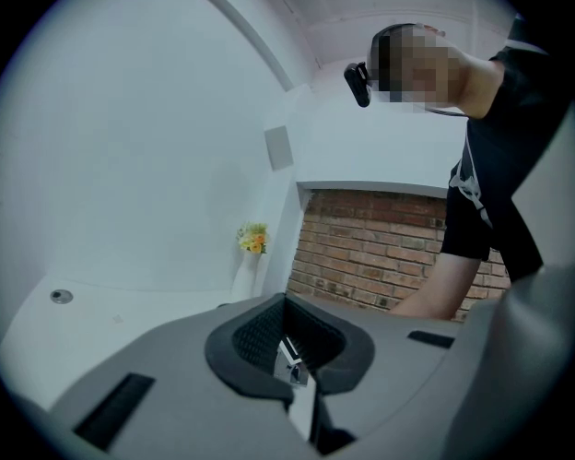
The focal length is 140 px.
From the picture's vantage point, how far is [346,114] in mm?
670

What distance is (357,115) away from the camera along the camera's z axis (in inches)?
24.90

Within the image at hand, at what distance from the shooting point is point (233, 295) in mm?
527

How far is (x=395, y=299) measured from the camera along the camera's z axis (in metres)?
0.492

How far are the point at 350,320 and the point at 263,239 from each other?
1.475 feet

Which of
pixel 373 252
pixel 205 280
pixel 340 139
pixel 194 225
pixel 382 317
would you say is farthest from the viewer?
pixel 340 139

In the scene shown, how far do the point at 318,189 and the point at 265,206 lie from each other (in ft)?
1.116

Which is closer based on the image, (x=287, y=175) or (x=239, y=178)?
(x=239, y=178)

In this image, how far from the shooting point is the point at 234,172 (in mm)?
582

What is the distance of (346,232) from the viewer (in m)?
0.678

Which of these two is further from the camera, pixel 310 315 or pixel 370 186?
pixel 370 186

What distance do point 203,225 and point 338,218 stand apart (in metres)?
0.647

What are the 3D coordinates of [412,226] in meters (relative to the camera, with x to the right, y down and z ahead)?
(0.584, -0.017, 0.527)

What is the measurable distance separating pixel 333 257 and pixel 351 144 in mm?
595

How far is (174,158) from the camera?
365 millimetres

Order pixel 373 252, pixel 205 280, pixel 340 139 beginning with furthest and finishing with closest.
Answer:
pixel 340 139 > pixel 373 252 > pixel 205 280

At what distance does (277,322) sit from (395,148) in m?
0.798

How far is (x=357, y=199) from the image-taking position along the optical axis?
2.264 feet

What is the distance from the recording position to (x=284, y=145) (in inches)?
25.54

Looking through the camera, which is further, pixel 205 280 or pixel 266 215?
pixel 266 215

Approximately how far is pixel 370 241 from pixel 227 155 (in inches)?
30.22

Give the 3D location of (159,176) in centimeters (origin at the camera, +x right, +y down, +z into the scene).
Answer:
(-41.5, -17.6, 34.0)

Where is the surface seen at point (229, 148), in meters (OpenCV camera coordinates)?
(-0.252, -0.359, 0.536)
